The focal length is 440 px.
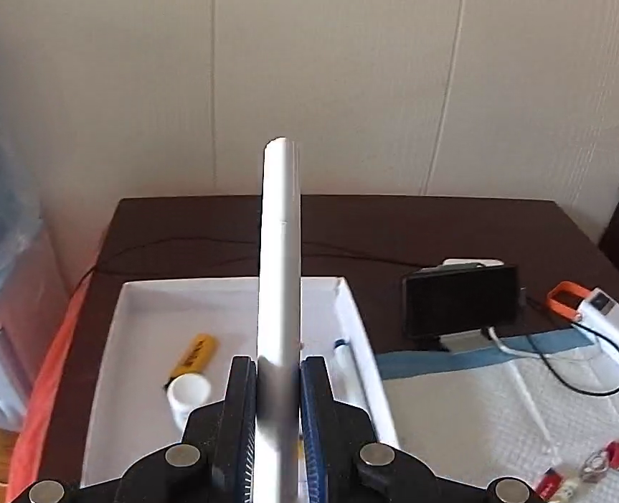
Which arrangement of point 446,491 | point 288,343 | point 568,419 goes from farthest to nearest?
point 568,419 → point 288,343 → point 446,491

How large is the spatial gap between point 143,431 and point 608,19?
3.250ft

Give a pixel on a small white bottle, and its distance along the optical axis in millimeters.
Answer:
(188,395), 327 millimeters

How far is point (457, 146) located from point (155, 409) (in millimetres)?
656

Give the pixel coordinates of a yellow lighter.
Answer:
[196,354]

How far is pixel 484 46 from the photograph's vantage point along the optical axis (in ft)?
2.140

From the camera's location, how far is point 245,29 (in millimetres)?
598

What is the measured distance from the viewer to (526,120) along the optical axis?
74.1 cm

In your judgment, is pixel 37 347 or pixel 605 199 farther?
pixel 605 199

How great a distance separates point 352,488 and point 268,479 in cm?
3.8

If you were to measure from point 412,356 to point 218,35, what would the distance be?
1.698ft

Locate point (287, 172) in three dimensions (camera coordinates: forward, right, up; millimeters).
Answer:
(142, -7, 26)

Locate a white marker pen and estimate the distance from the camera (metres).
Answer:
(280, 229), 0.134 metres

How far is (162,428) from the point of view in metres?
0.359

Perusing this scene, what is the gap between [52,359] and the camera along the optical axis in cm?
43.2

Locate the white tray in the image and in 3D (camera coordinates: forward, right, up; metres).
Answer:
(209, 290), at (0.480, -0.111, -0.043)

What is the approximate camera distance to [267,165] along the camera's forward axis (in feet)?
0.473

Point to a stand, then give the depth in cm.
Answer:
(465, 342), 46.9 cm

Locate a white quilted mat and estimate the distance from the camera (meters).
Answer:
[531, 444], 0.371 meters

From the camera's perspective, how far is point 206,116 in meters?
0.670

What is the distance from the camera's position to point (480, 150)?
2.520 feet

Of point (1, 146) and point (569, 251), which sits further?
point (569, 251)

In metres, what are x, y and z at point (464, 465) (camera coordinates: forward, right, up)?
(0.356, 0.146, -0.194)
